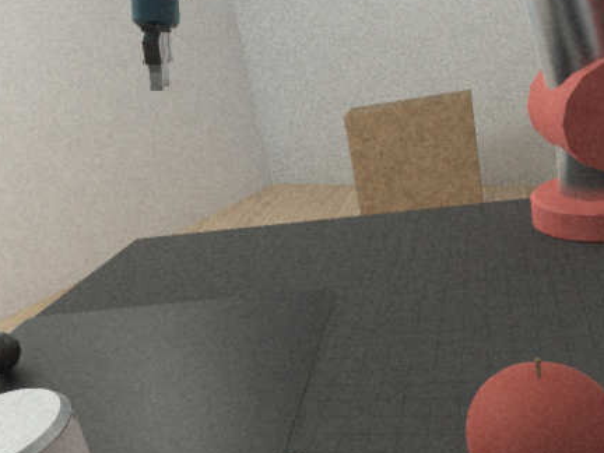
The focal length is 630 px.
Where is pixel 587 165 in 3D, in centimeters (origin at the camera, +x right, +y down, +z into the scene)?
(26.8, -5.7, 59.2)

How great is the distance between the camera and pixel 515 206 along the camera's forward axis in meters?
0.757

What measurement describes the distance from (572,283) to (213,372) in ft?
1.045

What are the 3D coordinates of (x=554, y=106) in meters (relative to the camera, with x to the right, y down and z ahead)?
(0.242, -0.114, 0.604)

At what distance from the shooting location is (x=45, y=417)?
29.5 cm

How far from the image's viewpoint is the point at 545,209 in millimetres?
640

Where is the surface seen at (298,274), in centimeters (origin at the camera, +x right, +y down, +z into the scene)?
(-0.4, 5.3, 68.8)

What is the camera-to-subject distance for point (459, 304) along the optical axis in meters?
0.552

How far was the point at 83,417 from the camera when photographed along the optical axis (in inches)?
19.53

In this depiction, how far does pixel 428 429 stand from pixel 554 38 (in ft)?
1.272

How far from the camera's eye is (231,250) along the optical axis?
806 mm

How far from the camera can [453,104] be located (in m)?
2.598

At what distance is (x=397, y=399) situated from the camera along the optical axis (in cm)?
43.9

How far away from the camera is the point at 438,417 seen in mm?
411
